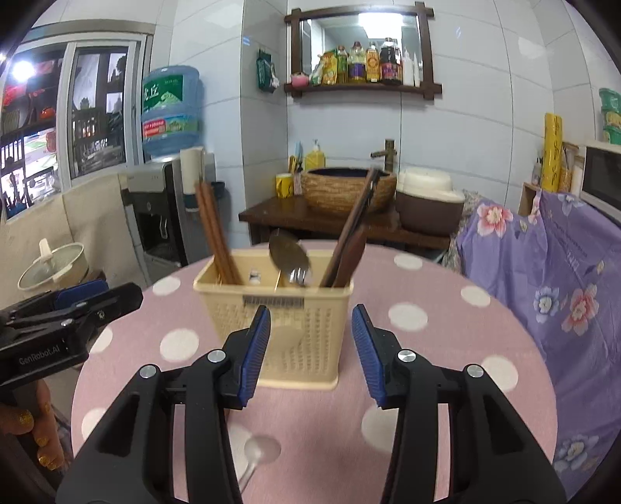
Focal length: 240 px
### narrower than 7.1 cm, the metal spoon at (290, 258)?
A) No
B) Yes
B

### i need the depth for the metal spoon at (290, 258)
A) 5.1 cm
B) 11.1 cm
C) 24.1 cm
C

